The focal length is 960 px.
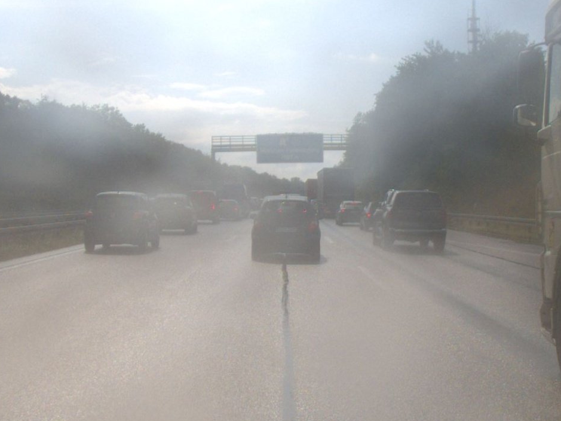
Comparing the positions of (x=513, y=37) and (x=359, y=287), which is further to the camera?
(x=513, y=37)

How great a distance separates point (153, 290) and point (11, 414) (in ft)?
29.9

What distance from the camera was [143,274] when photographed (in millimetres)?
19247

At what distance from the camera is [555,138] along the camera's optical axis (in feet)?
27.4

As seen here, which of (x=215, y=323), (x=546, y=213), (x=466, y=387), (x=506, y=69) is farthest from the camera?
(x=506, y=69)

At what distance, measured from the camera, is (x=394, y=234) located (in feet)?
93.9

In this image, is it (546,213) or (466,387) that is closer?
(466,387)

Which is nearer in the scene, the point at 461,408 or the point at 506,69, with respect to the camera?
the point at 461,408

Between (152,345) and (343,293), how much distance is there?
20.6ft

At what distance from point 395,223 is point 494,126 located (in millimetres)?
43420

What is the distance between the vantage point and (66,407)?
698 centimetres

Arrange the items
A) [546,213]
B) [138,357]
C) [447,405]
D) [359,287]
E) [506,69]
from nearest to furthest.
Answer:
[447,405] < [546,213] < [138,357] < [359,287] < [506,69]

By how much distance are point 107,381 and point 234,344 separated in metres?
2.49

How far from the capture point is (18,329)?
450 inches

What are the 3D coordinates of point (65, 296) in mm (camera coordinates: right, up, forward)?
(-3310, -1261, 14991)

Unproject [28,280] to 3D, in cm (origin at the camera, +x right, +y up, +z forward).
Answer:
(-459, -122, 1775)

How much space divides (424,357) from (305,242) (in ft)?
47.2

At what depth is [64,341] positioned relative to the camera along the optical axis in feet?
33.6

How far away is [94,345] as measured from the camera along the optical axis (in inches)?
396

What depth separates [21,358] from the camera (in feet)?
30.3

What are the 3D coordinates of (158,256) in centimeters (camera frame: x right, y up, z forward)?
(-318, -114, 2528)

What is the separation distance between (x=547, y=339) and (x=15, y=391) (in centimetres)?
456

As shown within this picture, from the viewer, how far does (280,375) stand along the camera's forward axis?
8.27 m
